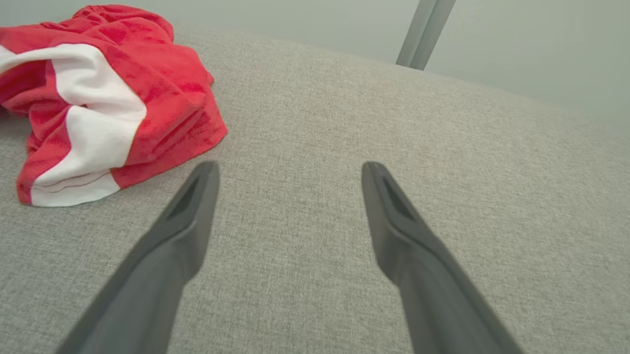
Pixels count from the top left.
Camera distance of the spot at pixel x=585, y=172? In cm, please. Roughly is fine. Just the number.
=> 33
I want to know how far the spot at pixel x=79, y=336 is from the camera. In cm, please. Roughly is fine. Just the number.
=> 6
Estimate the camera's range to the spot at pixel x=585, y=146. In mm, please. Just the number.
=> 378
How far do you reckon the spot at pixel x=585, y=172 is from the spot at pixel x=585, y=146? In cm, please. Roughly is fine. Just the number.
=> 6
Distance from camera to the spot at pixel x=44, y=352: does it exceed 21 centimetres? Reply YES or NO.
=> NO
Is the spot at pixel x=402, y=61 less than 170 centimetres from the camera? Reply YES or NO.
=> YES
